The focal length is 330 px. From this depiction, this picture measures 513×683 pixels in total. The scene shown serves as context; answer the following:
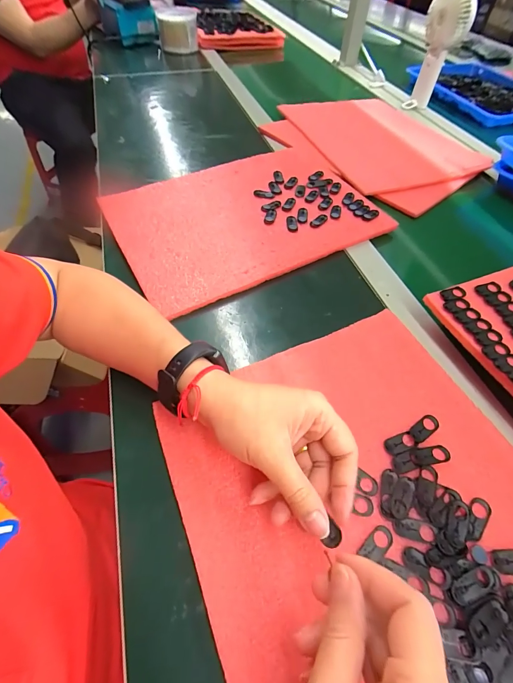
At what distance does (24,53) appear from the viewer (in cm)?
112.1

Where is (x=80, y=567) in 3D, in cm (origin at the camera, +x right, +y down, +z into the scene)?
(-12.0, 15.5, 24.0)

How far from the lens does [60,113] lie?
1207mm

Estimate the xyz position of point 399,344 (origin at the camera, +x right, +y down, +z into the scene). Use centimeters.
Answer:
(14.5, 0.2, 32.9)

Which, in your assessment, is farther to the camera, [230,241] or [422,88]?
[422,88]

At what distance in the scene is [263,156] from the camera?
21.45 inches

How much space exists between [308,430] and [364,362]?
0.123 m

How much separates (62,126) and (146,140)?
2.993 ft

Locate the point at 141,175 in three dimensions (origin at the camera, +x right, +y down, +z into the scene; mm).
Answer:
(-201, -293, 577)

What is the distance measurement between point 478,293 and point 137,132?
0.667m

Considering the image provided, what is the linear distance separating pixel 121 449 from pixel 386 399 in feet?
0.766

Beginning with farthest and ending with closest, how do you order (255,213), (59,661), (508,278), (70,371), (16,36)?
(16,36)
(70,371)
(255,213)
(508,278)
(59,661)

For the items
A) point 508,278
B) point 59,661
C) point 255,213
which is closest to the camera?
point 59,661

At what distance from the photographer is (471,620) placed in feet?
0.686

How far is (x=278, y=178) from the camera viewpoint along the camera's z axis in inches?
19.83

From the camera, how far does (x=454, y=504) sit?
24.7cm

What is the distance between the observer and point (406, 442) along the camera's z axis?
27.7cm

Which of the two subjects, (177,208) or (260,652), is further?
(177,208)

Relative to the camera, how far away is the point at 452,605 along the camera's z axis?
8.48 inches

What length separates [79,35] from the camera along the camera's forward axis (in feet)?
3.580

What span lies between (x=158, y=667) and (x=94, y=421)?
32.90 inches

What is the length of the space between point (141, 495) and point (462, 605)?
22.9 cm

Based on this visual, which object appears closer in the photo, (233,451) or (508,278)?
(233,451)
